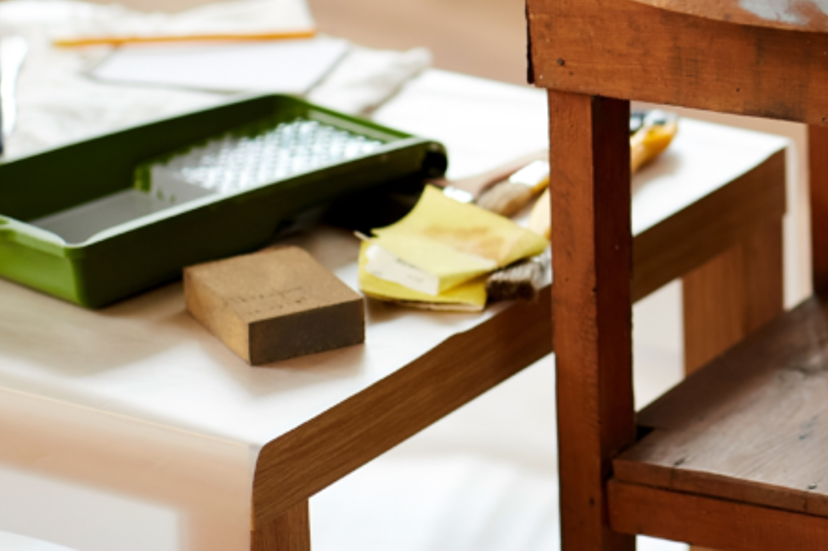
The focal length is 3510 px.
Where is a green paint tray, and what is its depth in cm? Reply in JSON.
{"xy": [165, 197], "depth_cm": 201.5}
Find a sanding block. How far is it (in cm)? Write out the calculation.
Location: (273, 305)
Endpoints: (182, 288), (365, 320)
Span in the image = √((365 - 182)² + (320 - 288)²) = 186 px
True span ≈ 9.7 cm
Distance from the camera = focal length × true span / span in the image = 3510 × 9.7 / 186 = 183.0 cm
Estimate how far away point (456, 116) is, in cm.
217.0
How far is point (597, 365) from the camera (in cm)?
184.2
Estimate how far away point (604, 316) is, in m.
1.842
